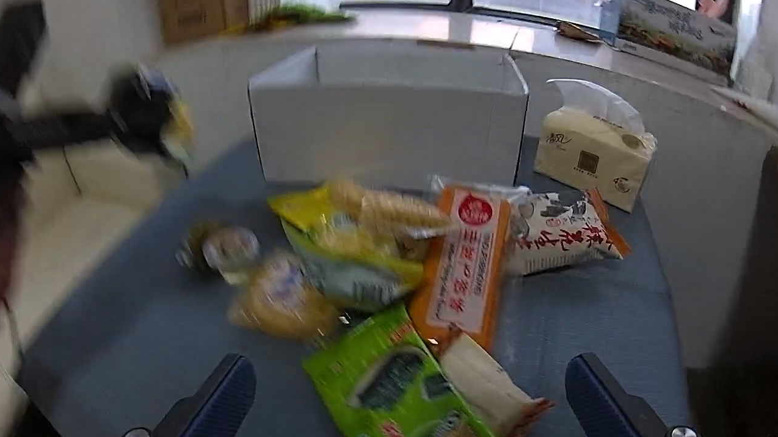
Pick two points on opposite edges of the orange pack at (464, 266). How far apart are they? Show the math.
Physical size ≈ 5.4 cm
Edges: (425, 261), (502, 272)
Size in pixels = √((502 − 425)² + (272 − 261)²) = 78 px
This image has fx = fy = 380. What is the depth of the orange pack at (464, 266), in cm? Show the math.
Distance = focal length × physical size / size in pixels = 380 × 5.4 / 78 = 26.3 cm
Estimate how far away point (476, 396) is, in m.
0.201
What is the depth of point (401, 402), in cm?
19.6
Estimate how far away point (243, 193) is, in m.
0.400
